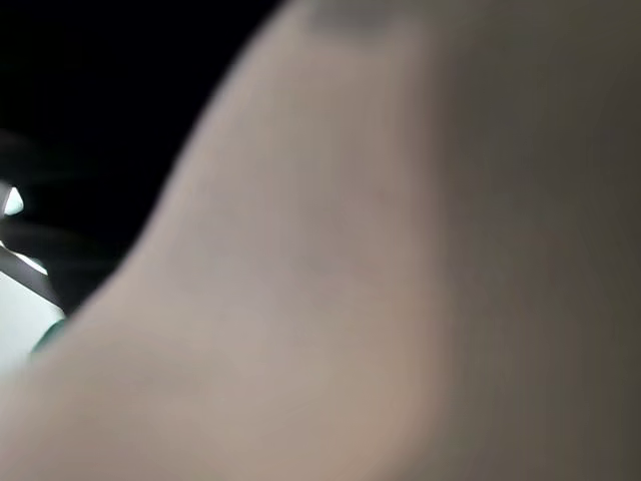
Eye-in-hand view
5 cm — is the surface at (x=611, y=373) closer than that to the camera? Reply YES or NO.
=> NO
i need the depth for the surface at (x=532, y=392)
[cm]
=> The distance from the camera to the surface at (x=532, y=392) is 8 cm.
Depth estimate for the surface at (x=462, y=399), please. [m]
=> Relative to the camera, the surface at (x=462, y=399) sits at a depth of 0.09 m.
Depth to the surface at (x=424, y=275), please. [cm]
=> In this image, the depth of the surface at (x=424, y=275) is roughly 9 cm.
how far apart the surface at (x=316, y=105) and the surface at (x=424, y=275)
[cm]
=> From the surface at (x=316, y=105) to the surface at (x=424, y=275) it is 6 cm.
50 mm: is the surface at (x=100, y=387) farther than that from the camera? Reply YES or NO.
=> YES
